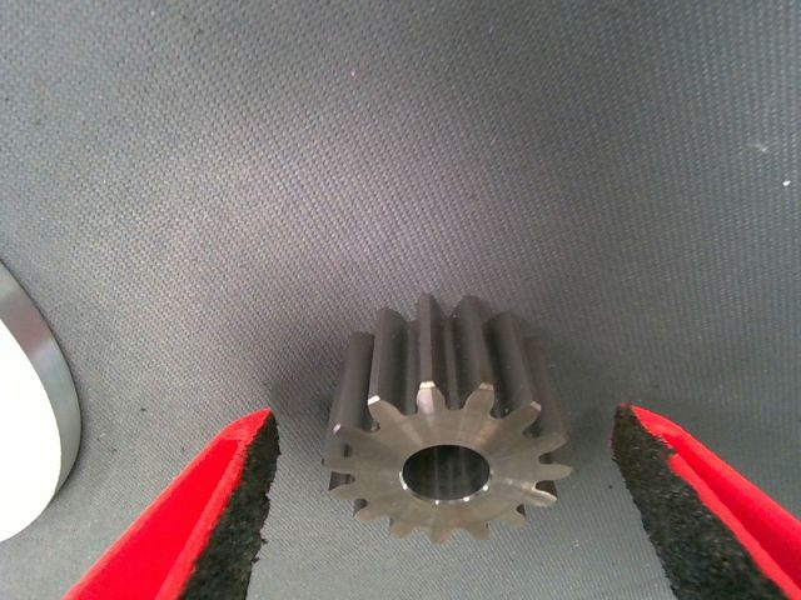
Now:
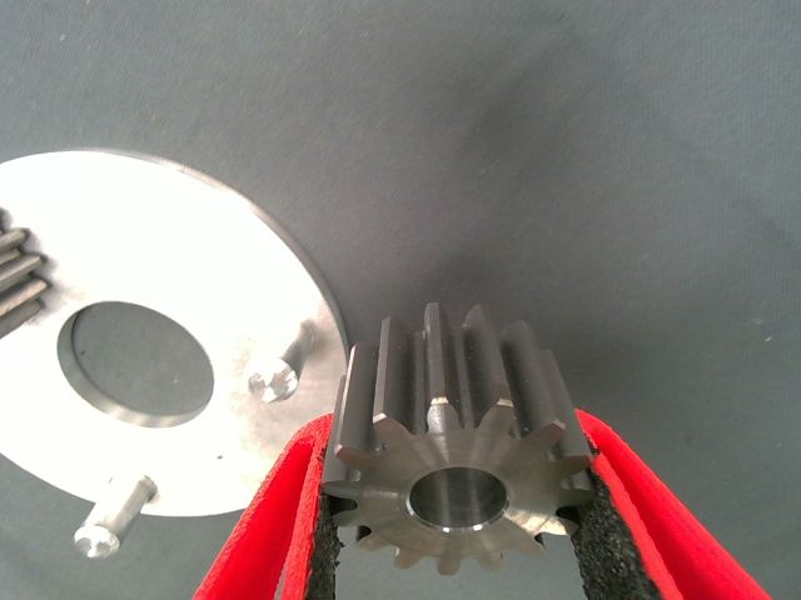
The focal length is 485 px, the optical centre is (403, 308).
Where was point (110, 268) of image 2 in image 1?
out of view
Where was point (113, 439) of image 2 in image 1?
out of view
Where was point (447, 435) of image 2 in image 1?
moved
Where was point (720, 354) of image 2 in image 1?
[696, 196]
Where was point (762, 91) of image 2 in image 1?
out of view
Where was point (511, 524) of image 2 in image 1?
on the gripper
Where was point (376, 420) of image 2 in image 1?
on the gripper
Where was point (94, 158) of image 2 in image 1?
out of view
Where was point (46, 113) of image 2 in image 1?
out of view
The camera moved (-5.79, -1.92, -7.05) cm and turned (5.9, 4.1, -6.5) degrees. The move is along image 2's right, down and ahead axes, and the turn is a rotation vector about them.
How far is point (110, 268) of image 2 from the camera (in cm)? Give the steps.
In image 1: out of view, so can't triangulate
Depth ≈ 12.9 cm
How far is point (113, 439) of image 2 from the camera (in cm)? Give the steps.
In image 1: out of view, so can't triangulate
Depth ≈ 16.0 cm
